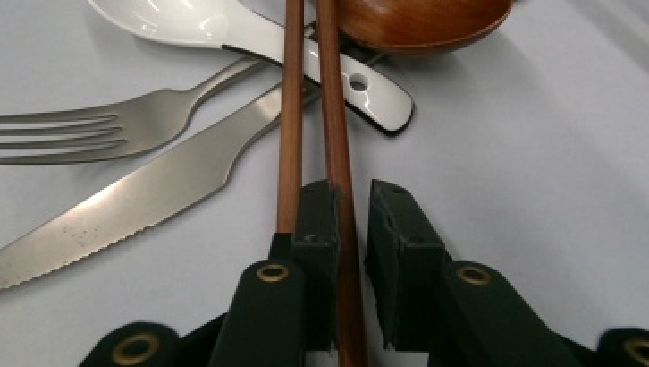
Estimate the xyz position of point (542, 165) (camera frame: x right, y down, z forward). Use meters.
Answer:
(0.069, -0.006, 0.125)

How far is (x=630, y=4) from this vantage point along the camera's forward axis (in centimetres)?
14.6

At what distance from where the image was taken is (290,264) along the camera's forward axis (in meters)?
0.068

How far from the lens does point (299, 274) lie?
6.5cm

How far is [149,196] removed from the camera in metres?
0.123

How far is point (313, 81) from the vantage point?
130 mm

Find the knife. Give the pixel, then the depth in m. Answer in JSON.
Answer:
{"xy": [109, 210], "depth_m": 0.121}

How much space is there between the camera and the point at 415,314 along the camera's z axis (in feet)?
0.235

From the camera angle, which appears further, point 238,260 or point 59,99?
point 59,99

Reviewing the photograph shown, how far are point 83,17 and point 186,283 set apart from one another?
0.412 ft

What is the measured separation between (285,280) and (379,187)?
35mm

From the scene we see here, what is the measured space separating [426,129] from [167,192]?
0.288 feet

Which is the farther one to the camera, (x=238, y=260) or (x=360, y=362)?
(x=238, y=260)

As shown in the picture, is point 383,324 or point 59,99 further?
point 59,99

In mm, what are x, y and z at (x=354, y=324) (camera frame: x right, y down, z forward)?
(6, 29, 81)

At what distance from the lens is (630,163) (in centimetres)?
12.3

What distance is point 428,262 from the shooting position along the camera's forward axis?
0.226 feet

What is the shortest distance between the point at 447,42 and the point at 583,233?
6.9 centimetres
